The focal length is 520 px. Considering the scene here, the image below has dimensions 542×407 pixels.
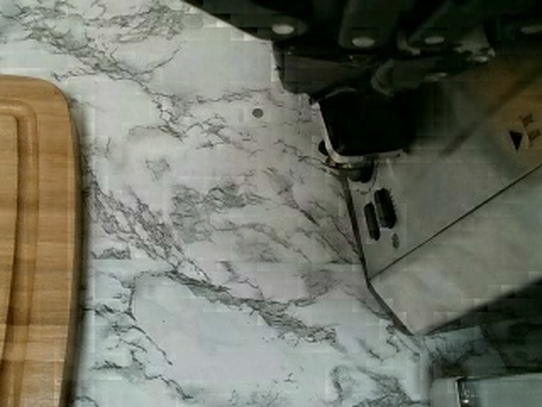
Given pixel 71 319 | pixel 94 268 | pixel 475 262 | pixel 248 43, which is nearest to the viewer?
pixel 475 262

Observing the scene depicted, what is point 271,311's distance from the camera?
0.26 metres

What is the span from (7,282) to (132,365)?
0.217 ft

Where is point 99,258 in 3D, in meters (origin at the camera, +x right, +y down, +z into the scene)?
(-0.084, 0.027, 0.251)

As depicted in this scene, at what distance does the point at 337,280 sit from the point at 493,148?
13.3 centimetres

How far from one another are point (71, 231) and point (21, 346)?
0.05 metres

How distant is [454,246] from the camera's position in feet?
0.57

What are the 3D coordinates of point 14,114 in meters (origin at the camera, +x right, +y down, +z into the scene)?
(-0.126, -0.044, 0.251)

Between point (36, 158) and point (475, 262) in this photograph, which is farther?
point (36, 158)

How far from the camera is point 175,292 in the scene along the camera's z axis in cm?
25.1

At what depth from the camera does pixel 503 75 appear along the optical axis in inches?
5.56

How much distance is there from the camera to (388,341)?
259mm

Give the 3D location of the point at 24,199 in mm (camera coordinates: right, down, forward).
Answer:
(-114, -2, 238)

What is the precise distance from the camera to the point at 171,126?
0.28 meters

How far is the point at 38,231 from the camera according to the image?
23.3 cm

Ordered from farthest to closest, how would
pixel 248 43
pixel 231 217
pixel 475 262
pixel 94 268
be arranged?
pixel 248 43, pixel 231 217, pixel 94 268, pixel 475 262

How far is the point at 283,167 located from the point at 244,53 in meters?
0.07

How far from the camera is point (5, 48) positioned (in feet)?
0.93

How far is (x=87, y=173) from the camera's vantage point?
0.870 feet

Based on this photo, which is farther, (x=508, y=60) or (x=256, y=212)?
(x=256, y=212)

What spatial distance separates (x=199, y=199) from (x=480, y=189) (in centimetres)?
15.1

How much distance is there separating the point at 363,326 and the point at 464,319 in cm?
6.3
